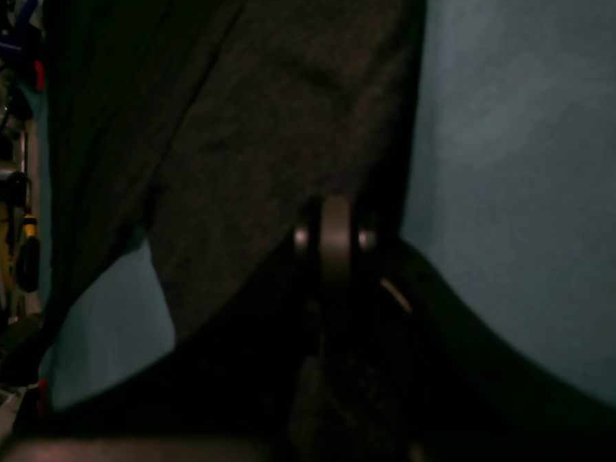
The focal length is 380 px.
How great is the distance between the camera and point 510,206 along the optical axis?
0.102 meters

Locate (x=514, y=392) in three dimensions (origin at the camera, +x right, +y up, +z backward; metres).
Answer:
(0.029, -0.023, -0.051)

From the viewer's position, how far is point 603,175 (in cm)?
8.4

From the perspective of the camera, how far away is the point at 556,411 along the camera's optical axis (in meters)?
0.047

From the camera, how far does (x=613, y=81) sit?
0.082 meters

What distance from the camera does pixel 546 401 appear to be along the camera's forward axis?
4.9 cm

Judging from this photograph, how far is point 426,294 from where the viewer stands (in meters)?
0.075

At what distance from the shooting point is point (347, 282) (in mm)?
90

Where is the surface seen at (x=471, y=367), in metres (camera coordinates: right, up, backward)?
(0.026, -0.021, -0.056)

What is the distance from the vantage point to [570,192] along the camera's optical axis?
0.295 ft

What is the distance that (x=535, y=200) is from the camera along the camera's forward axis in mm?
97
